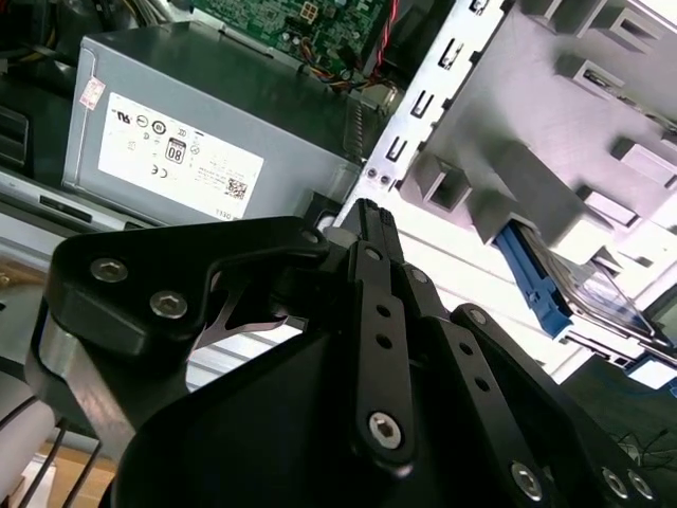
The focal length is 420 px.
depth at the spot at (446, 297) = 44.7 cm
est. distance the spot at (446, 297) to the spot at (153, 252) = 39.6 cm
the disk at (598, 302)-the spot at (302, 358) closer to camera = The spot at (302, 358)
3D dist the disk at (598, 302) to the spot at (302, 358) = 27.4 cm
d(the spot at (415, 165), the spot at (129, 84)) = 24.0 cm
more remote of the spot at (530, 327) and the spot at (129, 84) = The spot at (530, 327)
